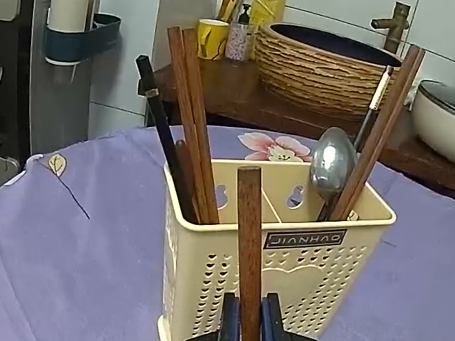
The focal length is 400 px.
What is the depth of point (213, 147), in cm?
59.6
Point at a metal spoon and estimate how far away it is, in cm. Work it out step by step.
Position in the image: (333, 166)
Edge pixels: (310, 164), (346, 182)
Span in the image = √((346 − 310)² + (182 − 164)²) = 40 px
True span ≈ 2.9 cm
Depth = focal length × true span ÷ span in the image = 400 × 2.9 ÷ 40 = 29.0 cm
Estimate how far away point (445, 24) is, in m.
1.00
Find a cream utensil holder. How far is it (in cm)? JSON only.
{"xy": [287, 277], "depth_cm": 24.8}
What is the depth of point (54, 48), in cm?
66.3
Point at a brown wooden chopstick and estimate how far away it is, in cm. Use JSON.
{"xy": [248, 238], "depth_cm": 10.9}
